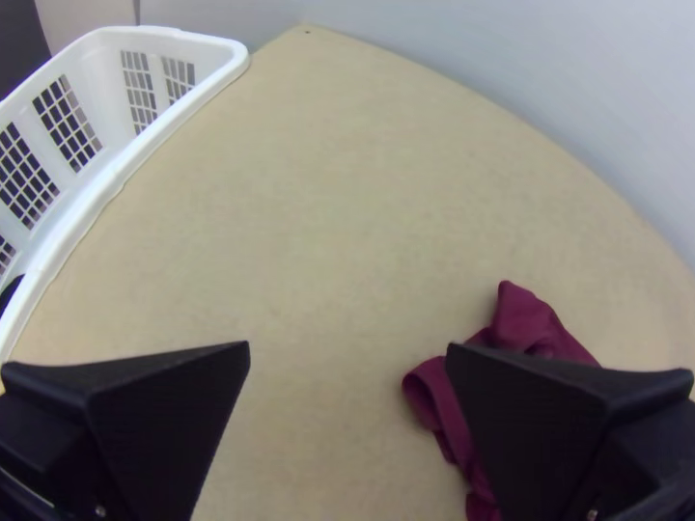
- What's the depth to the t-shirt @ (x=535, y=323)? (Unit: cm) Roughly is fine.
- Looking through the camera, the t-shirt @ (x=535, y=323) is about 22 cm away.
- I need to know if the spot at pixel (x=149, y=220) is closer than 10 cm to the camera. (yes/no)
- no
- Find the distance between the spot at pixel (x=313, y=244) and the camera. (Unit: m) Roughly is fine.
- The spot at pixel (x=313, y=244) appears at a camera distance of 0.24 m.
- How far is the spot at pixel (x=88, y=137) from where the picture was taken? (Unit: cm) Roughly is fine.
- Relative to the camera, the spot at pixel (x=88, y=137) sits at a depth of 47 cm.
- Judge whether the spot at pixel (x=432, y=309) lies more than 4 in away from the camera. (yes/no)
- yes
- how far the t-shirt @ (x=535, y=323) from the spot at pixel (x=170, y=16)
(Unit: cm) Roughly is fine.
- distance from the t-shirt @ (x=535, y=323) to the spot at pixel (x=170, y=16) is roughly 71 cm
